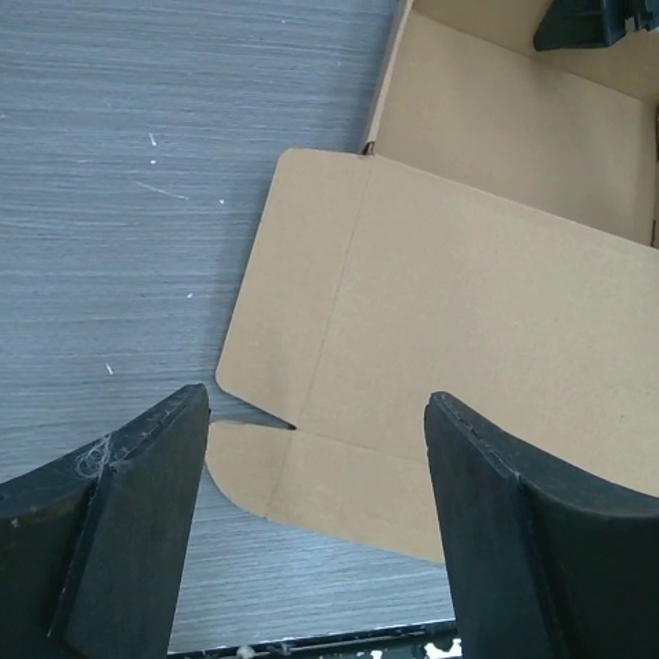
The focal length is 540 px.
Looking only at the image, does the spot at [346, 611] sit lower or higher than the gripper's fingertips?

Lower.

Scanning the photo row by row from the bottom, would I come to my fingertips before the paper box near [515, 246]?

Yes.

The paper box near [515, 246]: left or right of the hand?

Right.

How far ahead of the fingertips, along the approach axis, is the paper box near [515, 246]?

~18.5 centimeters.

